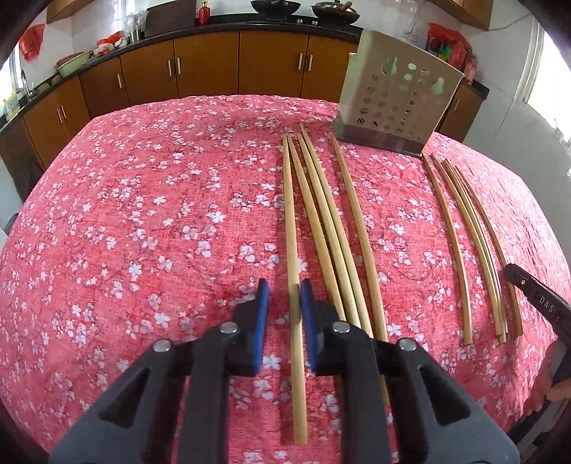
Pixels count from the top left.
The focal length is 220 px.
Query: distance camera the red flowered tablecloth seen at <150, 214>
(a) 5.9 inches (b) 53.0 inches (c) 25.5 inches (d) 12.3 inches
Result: a
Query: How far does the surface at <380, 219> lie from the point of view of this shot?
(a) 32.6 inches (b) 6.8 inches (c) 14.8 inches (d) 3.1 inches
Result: b
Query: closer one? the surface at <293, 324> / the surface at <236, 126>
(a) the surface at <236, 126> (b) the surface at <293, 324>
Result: b
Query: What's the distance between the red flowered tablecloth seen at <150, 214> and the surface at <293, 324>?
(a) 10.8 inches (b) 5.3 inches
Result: b
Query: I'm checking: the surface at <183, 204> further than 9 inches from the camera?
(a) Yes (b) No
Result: b
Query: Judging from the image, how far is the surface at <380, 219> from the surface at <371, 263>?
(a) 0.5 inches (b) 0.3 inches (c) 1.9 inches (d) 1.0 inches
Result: c
